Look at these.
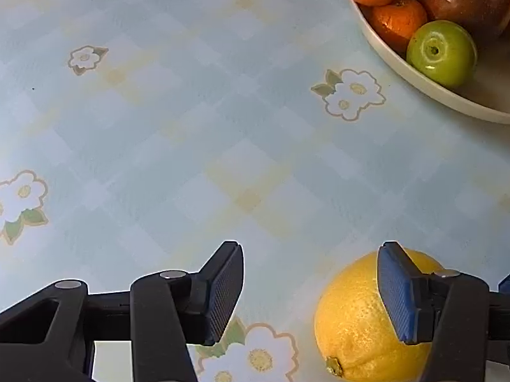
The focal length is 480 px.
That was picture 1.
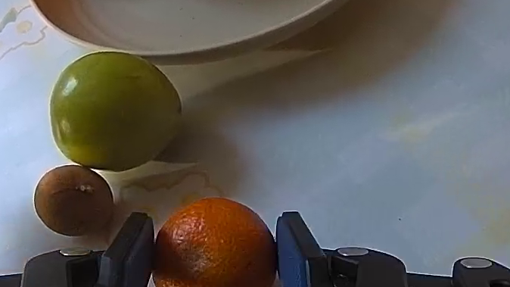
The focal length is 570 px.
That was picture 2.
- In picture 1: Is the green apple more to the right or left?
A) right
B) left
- A) right
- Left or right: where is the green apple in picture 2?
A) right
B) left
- B) left
